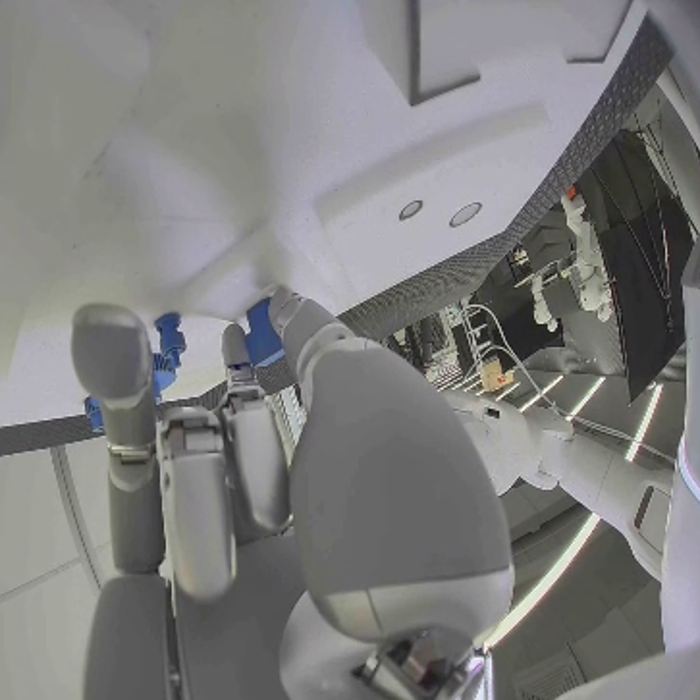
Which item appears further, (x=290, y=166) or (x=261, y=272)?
(x=261, y=272)

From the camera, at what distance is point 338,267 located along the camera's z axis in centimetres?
15.8

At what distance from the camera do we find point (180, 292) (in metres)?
0.103

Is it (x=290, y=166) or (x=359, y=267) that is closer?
(x=290, y=166)

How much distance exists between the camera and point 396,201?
112 millimetres

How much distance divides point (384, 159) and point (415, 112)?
0.020 meters

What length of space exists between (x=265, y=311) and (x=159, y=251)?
68 mm

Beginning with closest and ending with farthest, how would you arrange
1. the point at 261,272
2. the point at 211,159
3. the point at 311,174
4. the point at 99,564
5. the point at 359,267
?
the point at 211,159, the point at 311,174, the point at 261,272, the point at 359,267, the point at 99,564

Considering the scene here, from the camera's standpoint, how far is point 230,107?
5.0 centimetres

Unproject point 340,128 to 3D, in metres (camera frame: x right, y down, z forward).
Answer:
(-0.001, -0.057, 0.073)

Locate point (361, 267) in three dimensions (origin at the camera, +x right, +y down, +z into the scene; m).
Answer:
(0.008, -0.043, 0.167)

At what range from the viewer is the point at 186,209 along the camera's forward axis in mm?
69

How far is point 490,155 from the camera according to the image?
0.104 m

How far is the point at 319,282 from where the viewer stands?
6.34 inches

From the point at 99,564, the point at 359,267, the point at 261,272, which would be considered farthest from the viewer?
the point at 99,564

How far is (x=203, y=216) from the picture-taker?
7.6 centimetres

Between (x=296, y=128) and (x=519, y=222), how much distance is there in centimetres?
31.7

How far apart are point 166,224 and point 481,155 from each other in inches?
5.08

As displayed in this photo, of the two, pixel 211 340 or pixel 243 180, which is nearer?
pixel 243 180

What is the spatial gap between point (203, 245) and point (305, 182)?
0.043 metres

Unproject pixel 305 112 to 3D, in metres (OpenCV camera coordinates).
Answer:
(-0.010, -0.054, 0.063)

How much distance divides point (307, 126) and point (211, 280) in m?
0.067

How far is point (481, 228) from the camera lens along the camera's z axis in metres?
0.197
